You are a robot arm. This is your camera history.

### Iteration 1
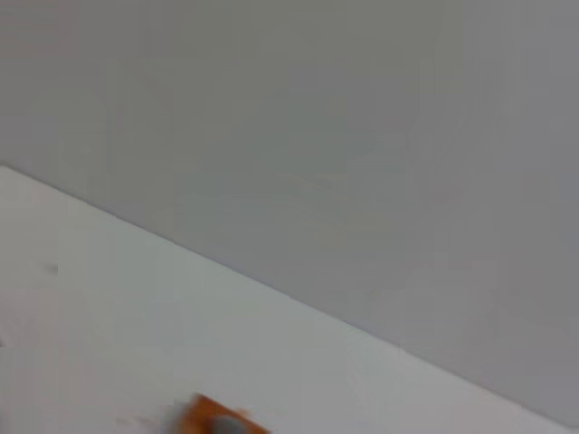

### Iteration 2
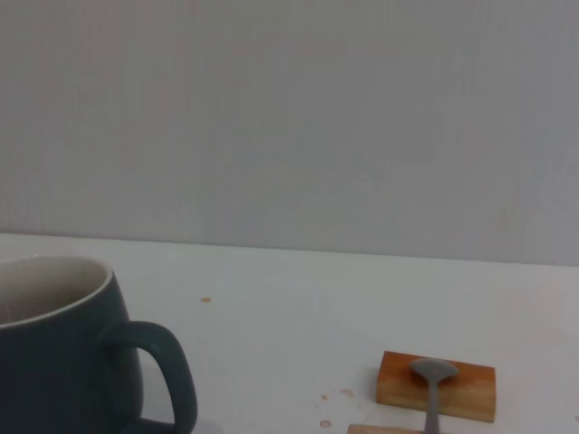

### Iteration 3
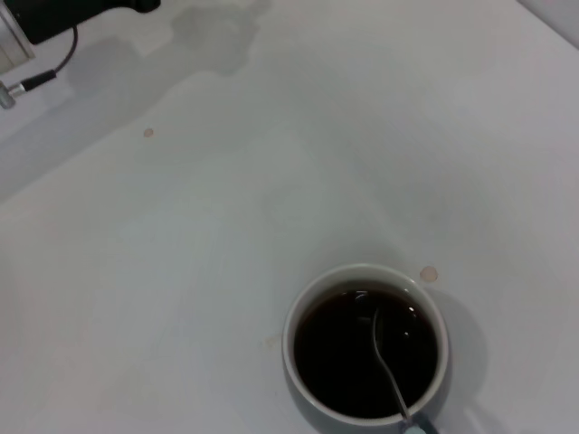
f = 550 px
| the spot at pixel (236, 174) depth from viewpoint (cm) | 42 |
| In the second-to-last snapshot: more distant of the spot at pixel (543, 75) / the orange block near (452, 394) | spot at pixel (543, 75) |
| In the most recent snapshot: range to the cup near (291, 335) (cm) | 29 |
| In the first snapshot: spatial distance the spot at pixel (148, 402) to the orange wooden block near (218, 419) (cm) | 5 |
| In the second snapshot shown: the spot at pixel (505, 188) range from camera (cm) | 45 |
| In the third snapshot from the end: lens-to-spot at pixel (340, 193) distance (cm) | 46 |
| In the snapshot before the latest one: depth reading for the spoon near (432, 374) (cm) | 29 |
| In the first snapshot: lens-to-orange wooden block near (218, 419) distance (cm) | 31 |
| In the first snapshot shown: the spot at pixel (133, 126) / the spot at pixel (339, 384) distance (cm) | 28 |
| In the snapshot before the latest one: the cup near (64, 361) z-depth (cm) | 23 |
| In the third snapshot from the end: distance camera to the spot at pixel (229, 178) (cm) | 48 |
